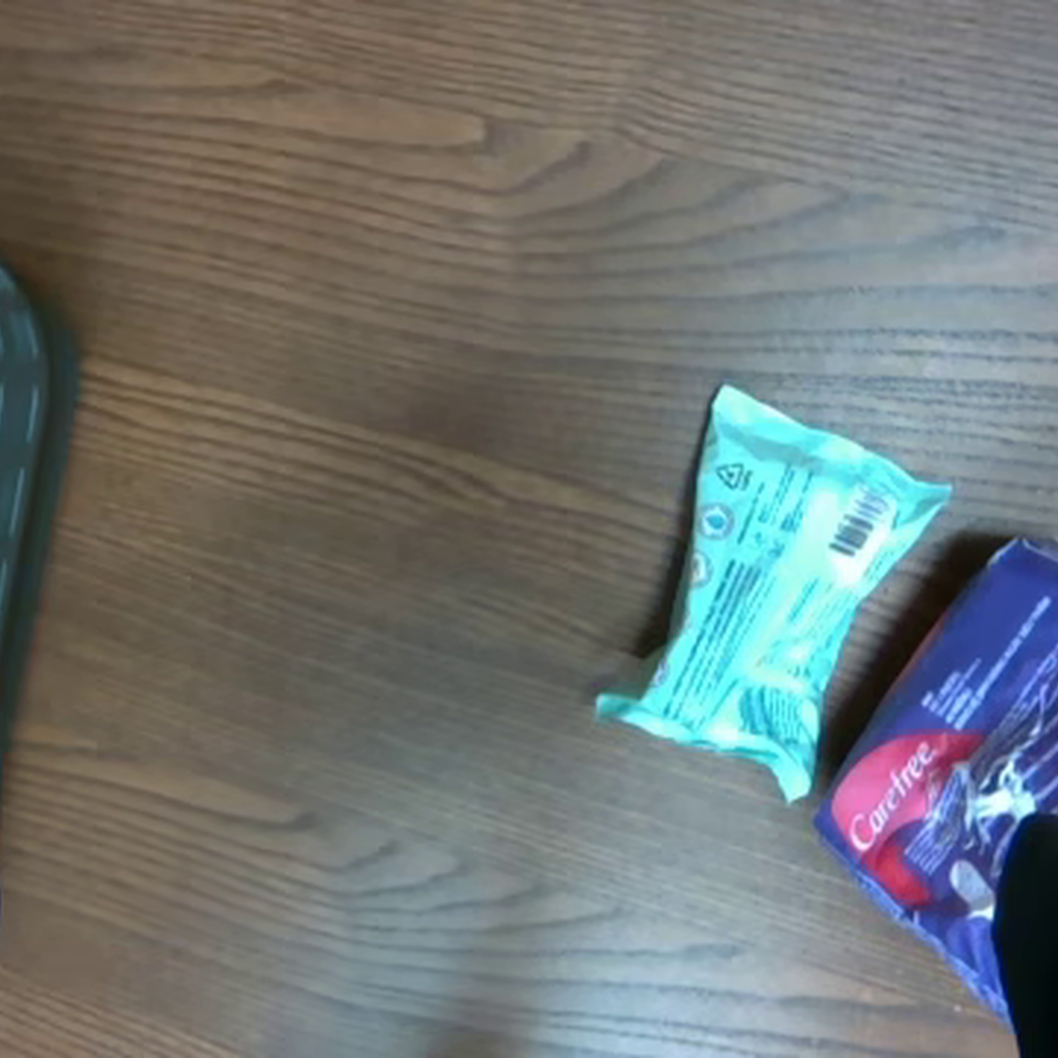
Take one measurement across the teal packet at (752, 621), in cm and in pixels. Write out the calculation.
Actual size: about 12.1 cm
Opposite edges: (696, 746), (837, 435)
Size in the image = sqrt((837 - 696)^2 + (746 - 435)^2) = 341 px
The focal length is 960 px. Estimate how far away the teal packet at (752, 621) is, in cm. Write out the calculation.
Depth = focal length * actual size / size in the image = 960 * 12.1 / 341 = 34.1 cm
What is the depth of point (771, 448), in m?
0.338
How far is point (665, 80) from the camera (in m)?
0.343
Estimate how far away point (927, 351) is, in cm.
33.8
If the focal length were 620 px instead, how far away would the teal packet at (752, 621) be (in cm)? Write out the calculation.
Depth = focal length * actual size / size in the image = 620 * 12.1 / 341 = 22.0 cm
